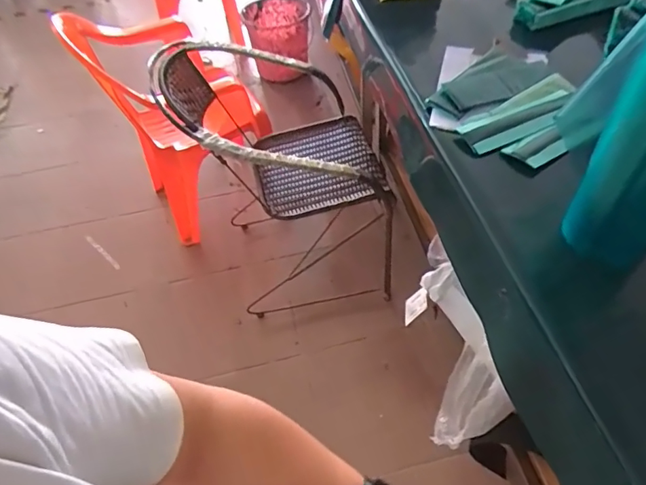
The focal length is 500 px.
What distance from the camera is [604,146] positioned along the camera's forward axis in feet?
2.260

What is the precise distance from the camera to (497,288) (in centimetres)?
80.9

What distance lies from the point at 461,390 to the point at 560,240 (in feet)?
1.702

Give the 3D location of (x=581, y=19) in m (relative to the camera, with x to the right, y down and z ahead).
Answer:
(0.628, -0.542, 1.215)

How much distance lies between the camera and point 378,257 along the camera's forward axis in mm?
1533

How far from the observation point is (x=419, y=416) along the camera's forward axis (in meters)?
1.379

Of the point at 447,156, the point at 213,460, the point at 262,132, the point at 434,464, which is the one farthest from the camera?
the point at 262,132

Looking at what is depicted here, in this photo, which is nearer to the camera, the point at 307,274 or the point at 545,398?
the point at 545,398

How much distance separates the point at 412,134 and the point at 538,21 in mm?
429

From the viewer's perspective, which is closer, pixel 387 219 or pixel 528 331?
pixel 528 331

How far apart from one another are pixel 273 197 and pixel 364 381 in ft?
1.990

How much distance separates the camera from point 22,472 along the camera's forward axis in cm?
21.4

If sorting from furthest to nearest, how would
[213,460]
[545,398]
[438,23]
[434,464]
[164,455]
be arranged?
[438,23]
[434,464]
[545,398]
[213,460]
[164,455]

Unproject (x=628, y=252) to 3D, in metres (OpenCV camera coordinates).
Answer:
(0.463, 0.015, 0.757)

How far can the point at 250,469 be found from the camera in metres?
0.390

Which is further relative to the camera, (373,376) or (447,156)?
(373,376)

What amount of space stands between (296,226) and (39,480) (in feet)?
4.990

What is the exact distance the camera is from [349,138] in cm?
157.0

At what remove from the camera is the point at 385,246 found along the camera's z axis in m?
1.500

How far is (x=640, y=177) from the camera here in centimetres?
66.8

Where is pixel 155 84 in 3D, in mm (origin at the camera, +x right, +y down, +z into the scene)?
(-412, -389, 1231)

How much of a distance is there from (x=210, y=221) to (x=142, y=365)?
1.688 meters

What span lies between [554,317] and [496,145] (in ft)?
1.076
